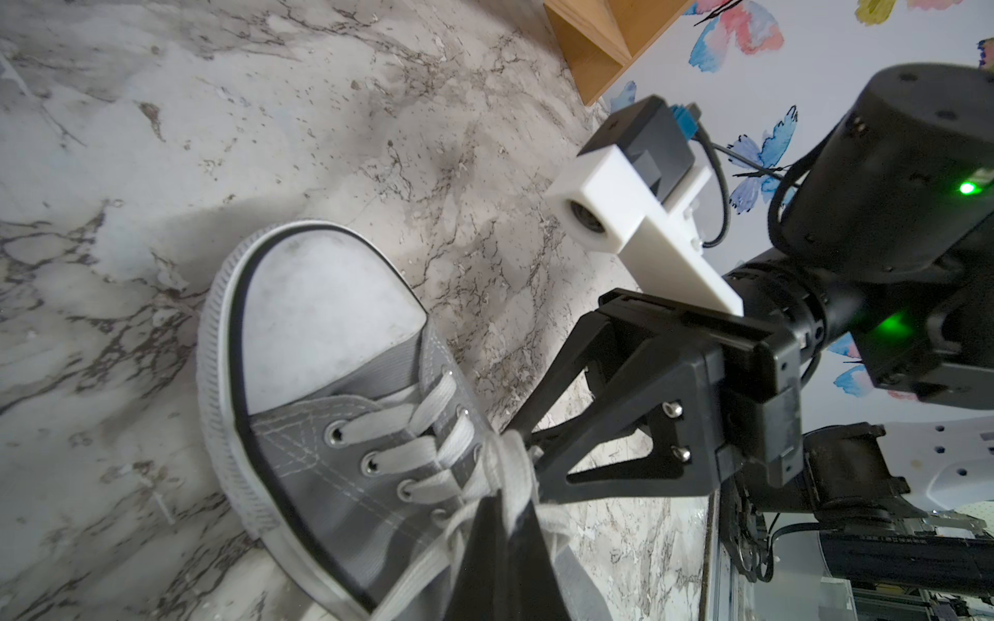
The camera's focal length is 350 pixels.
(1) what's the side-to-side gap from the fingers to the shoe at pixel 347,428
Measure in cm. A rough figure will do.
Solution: Left 5 centimetres
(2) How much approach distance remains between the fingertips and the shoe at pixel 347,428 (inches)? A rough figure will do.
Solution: ~1 inch
